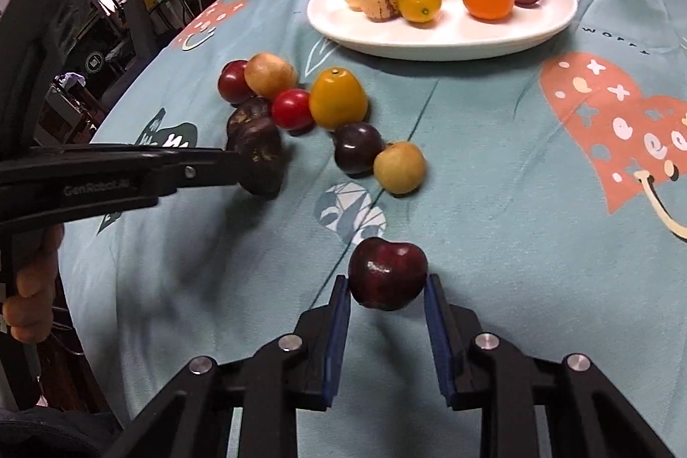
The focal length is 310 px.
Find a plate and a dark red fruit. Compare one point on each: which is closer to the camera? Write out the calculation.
Plate: pixel (500, 39), depth ~ 16.4 cm
Dark red fruit: pixel (386, 273), depth ~ 11.0 cm
Depths: 11.0 < 16.4
Closer: dark red fruit
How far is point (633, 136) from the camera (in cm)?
15.3
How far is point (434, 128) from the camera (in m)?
0.18
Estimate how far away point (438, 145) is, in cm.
17.8
